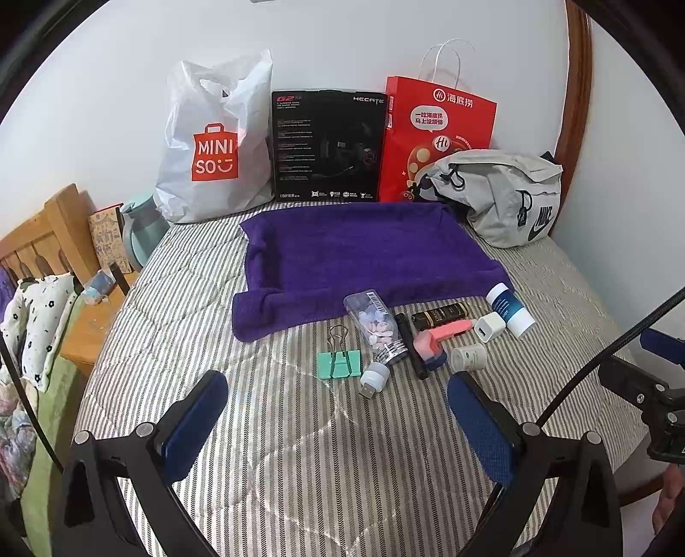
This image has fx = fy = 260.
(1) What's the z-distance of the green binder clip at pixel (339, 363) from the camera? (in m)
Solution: 0.251
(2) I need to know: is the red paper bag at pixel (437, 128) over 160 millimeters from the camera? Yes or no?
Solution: yes
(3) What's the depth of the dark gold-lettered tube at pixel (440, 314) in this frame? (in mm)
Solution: 301
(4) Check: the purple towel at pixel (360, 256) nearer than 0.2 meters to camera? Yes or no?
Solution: no
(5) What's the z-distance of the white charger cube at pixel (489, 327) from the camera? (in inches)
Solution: 10.7
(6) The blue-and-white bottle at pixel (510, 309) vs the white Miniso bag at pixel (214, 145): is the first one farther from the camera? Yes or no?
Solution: no
